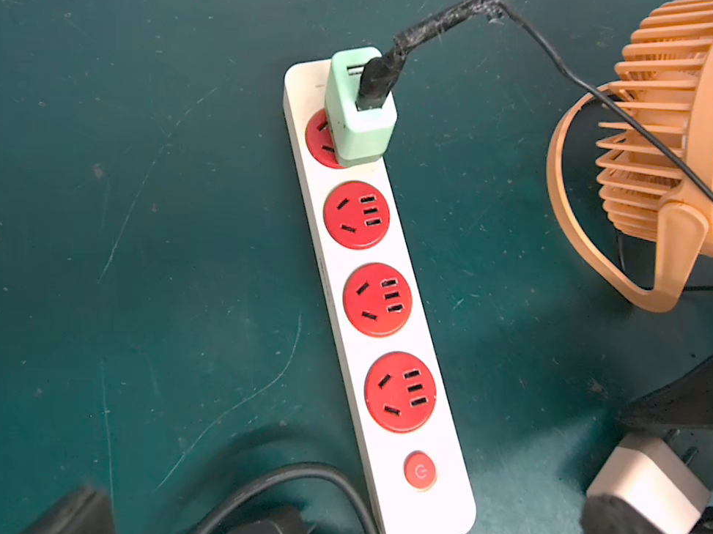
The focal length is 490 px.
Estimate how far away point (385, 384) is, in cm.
24.1
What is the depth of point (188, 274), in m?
0.275
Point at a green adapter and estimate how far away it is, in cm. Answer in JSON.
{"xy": [362, 128], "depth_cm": 23.1}
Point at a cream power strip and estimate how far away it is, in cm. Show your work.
Position in the image: (410, 451)
Opposite edges: (330, 314), (418, 292)
Size in the image = sqrt((418 - 330)**2 + (314 - 292)**2) = 91 px
Real size ~ 4.7 cm
Depth = focal length * real size / size in the image = 490 * 4.7 / 91 = 25.3 cm
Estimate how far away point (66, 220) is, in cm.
27.5
